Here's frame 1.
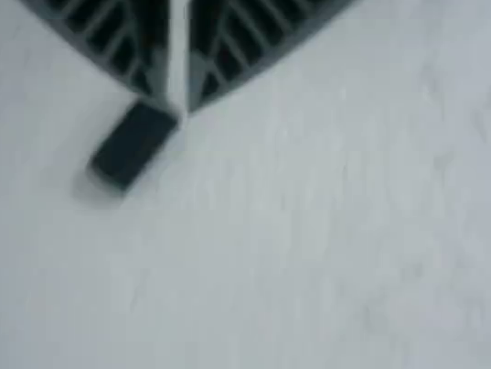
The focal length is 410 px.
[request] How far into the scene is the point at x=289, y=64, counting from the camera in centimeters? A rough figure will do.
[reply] It's 30 cm away.
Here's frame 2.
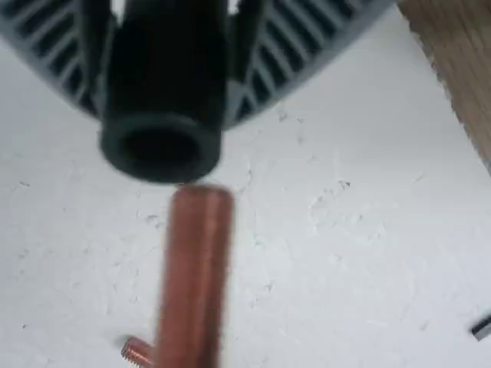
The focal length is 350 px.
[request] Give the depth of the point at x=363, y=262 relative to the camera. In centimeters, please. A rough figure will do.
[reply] Roughly 22 cm from the viewpoint.
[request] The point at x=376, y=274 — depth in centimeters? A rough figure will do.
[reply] 22 cm from the camera.
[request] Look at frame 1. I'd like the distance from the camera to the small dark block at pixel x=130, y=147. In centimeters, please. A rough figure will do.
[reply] 28 cm or so.
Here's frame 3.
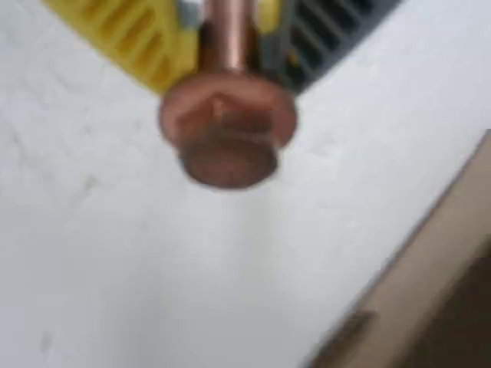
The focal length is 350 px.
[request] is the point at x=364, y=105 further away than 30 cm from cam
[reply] no
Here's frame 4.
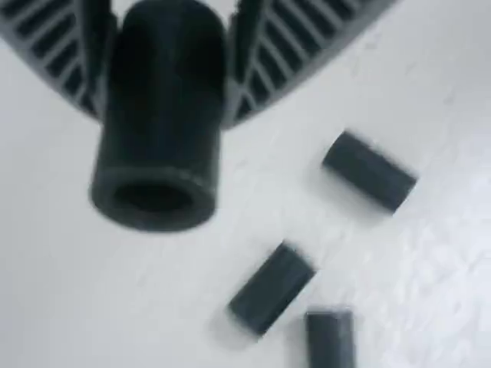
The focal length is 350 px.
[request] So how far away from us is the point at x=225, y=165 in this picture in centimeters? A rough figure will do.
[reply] It's 28 cm away.
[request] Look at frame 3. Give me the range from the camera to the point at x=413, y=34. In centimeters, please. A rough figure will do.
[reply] That's 13 cm.
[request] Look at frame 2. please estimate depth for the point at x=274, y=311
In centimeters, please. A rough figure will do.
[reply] Close to 22 cm.
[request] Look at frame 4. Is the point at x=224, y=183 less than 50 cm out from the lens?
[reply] yes
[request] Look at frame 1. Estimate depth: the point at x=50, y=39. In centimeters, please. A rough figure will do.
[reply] Roughly 30 cm from the viewpoint.
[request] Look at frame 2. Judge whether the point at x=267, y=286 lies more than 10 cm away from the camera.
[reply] yes
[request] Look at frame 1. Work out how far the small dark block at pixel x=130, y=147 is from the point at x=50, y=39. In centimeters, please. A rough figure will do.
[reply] About 11 cm apart.
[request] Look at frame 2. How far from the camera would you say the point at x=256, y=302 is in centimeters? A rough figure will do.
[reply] Roughly 22 cm from the viewpoint.
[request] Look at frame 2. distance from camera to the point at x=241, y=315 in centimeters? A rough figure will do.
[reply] It's roughly 22 cm from the lens.
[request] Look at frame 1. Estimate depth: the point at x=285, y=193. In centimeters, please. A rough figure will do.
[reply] Roughly 30 cm.
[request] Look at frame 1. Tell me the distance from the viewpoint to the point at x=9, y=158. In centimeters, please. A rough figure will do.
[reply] 30 cm, roughly.
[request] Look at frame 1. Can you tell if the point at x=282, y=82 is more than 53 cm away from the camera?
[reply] no
